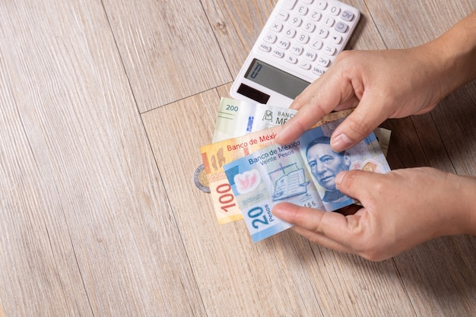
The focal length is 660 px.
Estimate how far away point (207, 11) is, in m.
0.552
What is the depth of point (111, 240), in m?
0.527
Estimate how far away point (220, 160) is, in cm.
50.9
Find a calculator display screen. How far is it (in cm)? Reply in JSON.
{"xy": [275, 79], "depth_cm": 53.2}
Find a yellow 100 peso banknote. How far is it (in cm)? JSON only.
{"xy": [233, 153], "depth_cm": 50.8}
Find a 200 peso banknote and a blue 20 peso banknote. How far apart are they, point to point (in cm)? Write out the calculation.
200 peso banknote: pixel (262, 119), depth ≈ 51.3 cm
Blue 20 peso banknote: pixel (296, 176), depth ≈ 49.7 cm
Difference in the image plane ≈ 5.1 cm
Depth difference = 51.3 - 49.7 = 1.6 cm
Total distance = sqrt(difference in the image plane^2 + depth difference^2) = sqrt(5.1^2 + 1.6^2) = 5.3 cm
